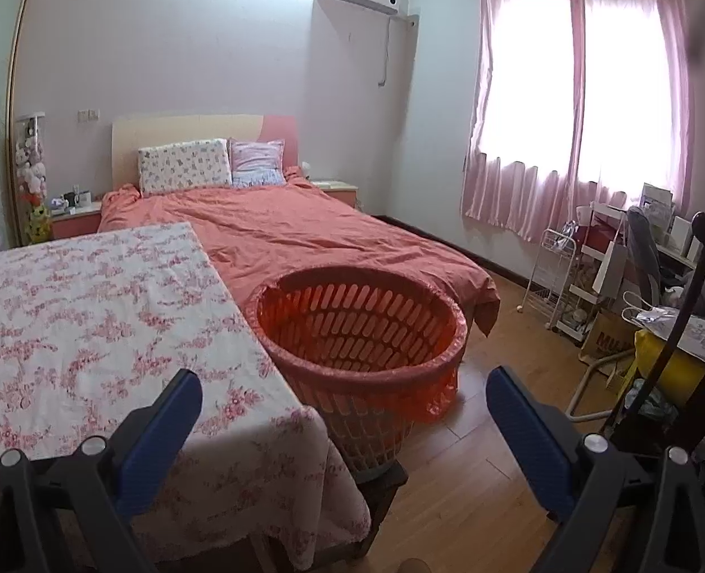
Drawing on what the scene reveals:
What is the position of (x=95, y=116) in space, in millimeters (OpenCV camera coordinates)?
(-1861, -1229, 1765)

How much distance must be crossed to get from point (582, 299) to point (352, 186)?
2019 mm

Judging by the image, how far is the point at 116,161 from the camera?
6.327 ft

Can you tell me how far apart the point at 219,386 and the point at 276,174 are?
2.458 m

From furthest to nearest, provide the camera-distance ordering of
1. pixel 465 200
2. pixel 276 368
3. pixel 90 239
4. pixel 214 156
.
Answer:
pixel 465 200 > pixel 214 156 > pixel 90 239 > pixel 276 368

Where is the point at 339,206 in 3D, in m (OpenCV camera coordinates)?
(-0.081, -0.495, 2.096)

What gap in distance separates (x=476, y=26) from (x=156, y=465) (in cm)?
335.4

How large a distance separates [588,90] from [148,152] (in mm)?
3030

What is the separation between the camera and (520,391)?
0.093m

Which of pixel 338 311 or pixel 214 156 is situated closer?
pixel 338 311

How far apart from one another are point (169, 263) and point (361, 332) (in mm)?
337

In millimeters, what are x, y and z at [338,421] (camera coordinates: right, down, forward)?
(-15, 150, 364)

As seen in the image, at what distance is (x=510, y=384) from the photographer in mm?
98

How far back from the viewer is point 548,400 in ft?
4.316

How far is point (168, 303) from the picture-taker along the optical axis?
14.77 inches

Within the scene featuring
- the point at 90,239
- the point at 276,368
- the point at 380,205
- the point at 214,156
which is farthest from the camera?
the point at 380,205

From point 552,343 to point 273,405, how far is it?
76.74 inches

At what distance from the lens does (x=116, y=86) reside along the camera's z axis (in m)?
1.762

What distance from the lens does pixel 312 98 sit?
2.690m

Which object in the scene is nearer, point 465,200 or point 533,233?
point 533,233

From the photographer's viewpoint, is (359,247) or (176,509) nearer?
(176,509)

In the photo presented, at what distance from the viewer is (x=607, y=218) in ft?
5.164

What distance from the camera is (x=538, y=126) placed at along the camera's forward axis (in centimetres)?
205.0
